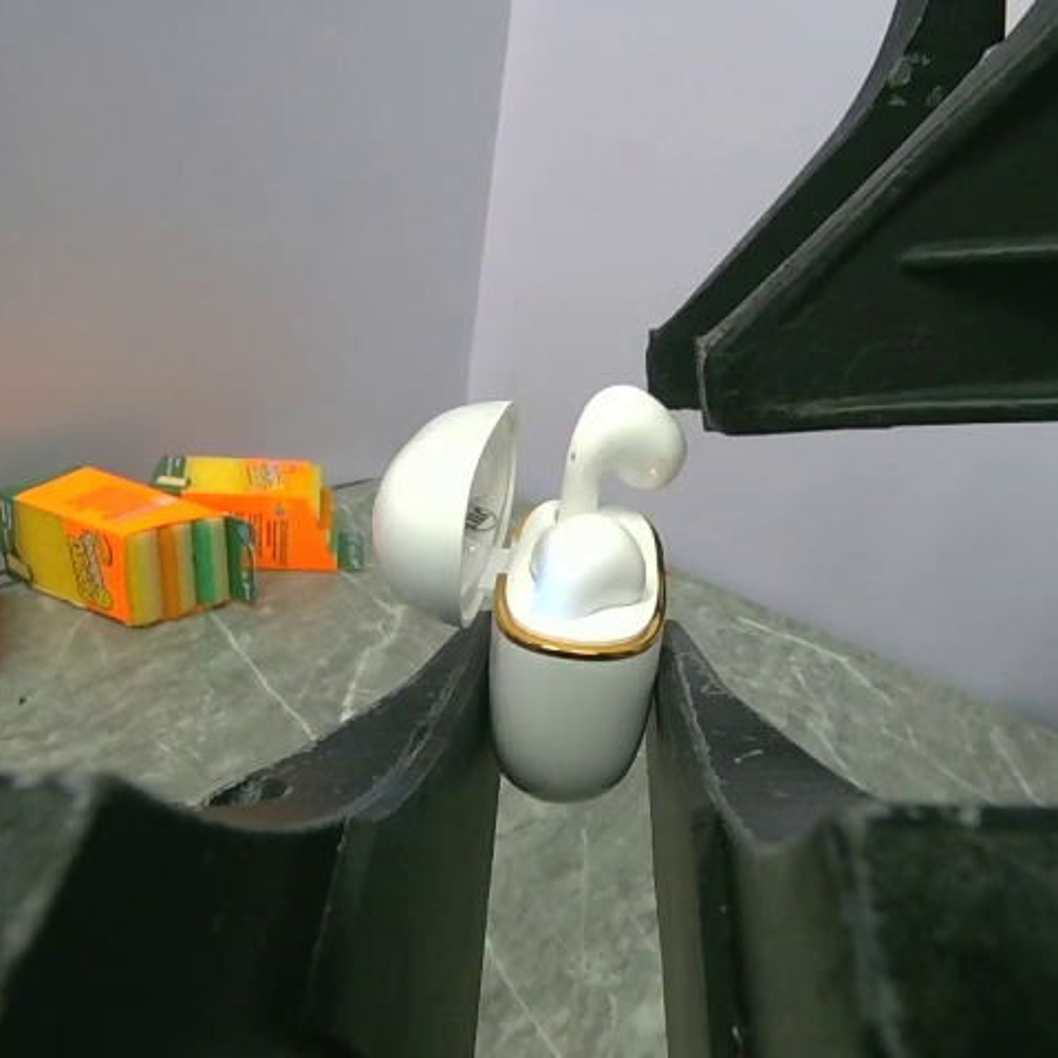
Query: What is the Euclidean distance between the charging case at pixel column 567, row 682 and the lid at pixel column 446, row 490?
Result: ~0.031 m
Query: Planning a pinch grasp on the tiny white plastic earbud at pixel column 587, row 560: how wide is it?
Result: ~0.015 m
